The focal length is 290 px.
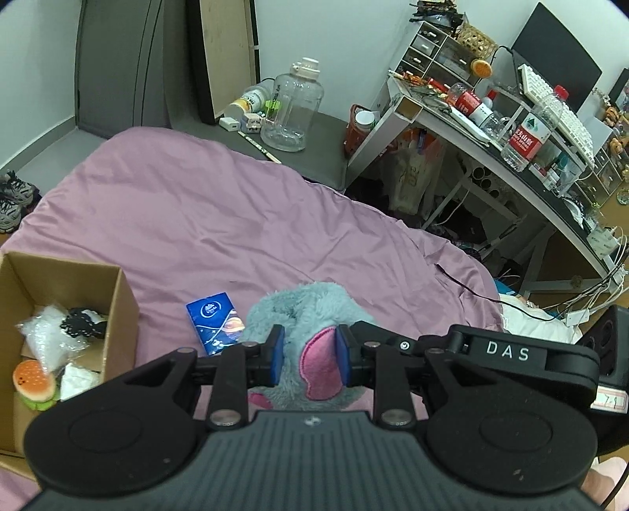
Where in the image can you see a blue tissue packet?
[214,322]

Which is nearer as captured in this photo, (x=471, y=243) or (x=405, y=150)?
(x=405, y=150)

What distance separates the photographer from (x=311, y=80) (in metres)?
0.554

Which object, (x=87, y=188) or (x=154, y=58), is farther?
(x=154, y=58)

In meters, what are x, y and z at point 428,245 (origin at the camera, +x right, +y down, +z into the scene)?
(0.231, -0.032, 0.545)

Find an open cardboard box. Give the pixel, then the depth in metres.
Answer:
[118,299], 0.208 metres

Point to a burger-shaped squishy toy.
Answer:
(34,383)

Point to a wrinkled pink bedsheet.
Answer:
(220,220)

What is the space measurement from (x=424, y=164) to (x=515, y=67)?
0.429 meters

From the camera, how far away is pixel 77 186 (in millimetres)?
343

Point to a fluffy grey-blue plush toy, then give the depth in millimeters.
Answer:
[306,314], 152 millimeters

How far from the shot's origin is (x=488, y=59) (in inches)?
23.18

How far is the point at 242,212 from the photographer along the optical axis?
43.3 centimetres

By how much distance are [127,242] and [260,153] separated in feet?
1.196

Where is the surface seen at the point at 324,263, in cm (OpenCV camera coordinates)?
(1.9, 0.3, 42.3)

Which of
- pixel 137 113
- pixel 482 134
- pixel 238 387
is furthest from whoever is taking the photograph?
pixel 137 113

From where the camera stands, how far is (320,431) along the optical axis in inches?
2.18

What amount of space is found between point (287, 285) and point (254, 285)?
4.4 cm

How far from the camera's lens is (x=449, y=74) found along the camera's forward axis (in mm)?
600

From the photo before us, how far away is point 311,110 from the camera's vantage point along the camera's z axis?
0.597m

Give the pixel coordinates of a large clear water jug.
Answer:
[293,112]

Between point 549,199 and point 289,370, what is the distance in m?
0.741

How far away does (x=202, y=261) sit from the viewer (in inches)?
14.20
